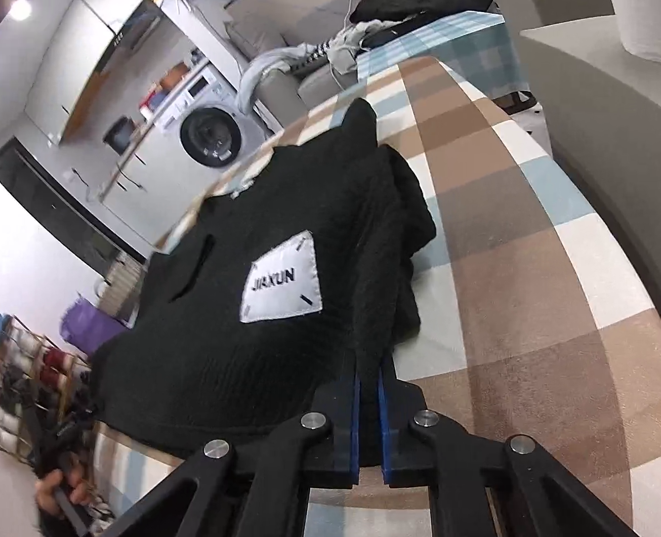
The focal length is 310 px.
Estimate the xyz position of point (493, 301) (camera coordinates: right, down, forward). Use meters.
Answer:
(0.081, 0.016, 0.139)

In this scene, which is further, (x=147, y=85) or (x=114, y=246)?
(x=114, y=246)

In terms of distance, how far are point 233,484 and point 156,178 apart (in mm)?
3189

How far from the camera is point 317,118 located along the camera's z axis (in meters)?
0.537

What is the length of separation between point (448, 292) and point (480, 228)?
4.7 cm

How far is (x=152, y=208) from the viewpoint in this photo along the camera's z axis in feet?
9.448

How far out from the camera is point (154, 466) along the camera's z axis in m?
0.217

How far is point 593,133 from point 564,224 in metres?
0.138

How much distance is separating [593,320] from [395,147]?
9.50 inches

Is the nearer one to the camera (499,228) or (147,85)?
(499,228)

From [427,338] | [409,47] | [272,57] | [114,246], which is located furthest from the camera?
[114,246]

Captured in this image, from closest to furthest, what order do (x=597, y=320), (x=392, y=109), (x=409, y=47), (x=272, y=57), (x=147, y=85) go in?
(x=597, y=320), (x=392, y=109), (x=409, y=47), (x=272, y=57), (x=147, y=85)

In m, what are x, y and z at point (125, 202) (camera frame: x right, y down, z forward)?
(-2.298, -0.749, 2.849)

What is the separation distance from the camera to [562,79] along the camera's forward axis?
0.596ft

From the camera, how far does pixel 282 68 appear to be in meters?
1.676

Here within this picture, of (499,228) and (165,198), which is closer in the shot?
(499,228)

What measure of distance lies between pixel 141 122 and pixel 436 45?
2802 mm

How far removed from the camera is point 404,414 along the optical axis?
0.079 metres

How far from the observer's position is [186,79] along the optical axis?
186.0 centimetres

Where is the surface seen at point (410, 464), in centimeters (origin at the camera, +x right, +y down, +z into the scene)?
(1.8, 4.7, 6.1)

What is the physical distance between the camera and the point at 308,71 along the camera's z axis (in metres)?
1.782

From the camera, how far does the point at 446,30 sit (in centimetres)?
98.7

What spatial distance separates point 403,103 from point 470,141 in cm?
17.0
